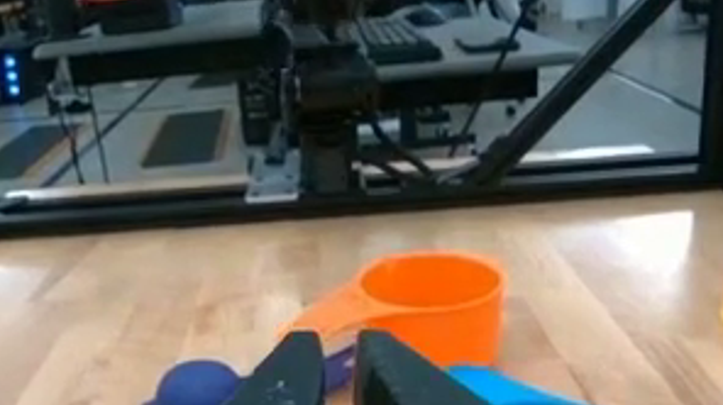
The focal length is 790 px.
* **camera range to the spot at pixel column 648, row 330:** 51cm
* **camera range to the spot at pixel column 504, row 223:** 72cm
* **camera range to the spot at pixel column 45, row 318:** 57cm
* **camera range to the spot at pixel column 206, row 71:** 116cm
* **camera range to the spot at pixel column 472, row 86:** 118cm
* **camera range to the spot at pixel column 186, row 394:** 42cm
